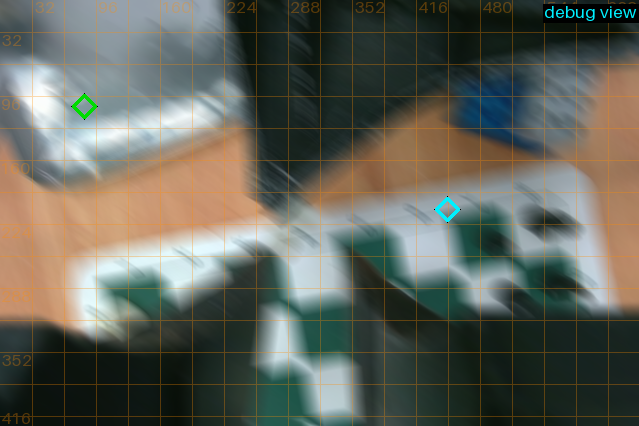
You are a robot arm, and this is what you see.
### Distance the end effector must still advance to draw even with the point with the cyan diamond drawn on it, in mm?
about 76 mm

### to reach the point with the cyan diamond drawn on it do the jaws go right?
yes

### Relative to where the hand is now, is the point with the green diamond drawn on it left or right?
left

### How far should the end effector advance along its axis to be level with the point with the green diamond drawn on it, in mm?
about 121 mm

